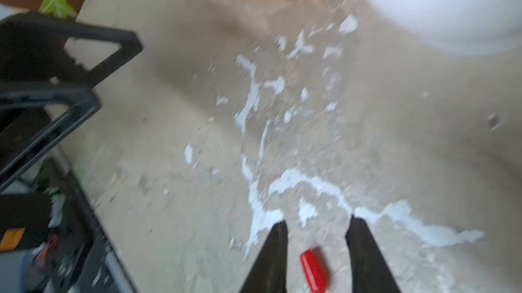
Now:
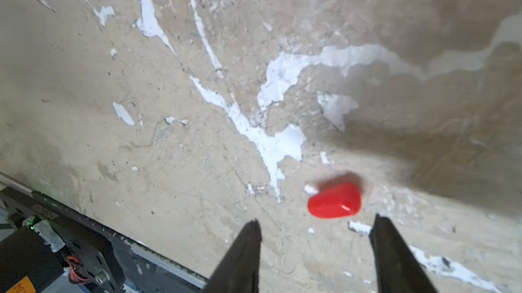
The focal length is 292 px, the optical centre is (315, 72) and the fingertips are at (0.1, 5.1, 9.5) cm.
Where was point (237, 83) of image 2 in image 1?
[264, 171]
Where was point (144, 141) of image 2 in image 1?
[187, 177]
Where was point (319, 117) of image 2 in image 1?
[295, 212]
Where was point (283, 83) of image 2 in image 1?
[287, 183]
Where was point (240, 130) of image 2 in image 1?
[250, 199]
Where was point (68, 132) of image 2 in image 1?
[141, 145]
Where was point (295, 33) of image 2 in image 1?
[306, 162]
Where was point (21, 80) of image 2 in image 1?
[142, 101]
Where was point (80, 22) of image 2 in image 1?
[205, 96]
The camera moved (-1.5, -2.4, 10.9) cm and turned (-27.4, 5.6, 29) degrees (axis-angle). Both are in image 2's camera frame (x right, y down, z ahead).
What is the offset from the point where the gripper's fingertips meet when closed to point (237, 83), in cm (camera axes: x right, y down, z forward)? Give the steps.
In image 1: (264, 171)
Lens distortion: small, but non-square pixels can throw off triangulation
Estimated depth ~ 12.7 cm
Right of the camera = (x - centre x) * depth / focal length = (237 - 315) * 12.7 / 292 = -3.4 cm
Down from the camera = (y - centre y) * depth / focal length = (83 - 72) * 12.7 / 292 = 0.5 cm
From the fingertips = (right, down, depth) - fingertips = (-3.4, 0.5, 12.7) - (0.1, 5.1, 9.5) = (-3.5, -4.6, 3.2) cm
Between the fingers? no
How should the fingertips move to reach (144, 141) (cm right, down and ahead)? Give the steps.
In image 1: (187, 177)
Lens distortion: small, but non-square pixels can throw off triangulation
Estimated depth ~ 17.9 cm
Right of the camera ~ -10.5 cm
Down from the camera ~ 4.0 cm
From the fingertips = (right, down, depth) - fingertips = (-10.5, 4.0, 17.9) - (0.1, 5.1, 9.5) = (-10.6, -1.1, 8.4) cm
Between the fingers? no
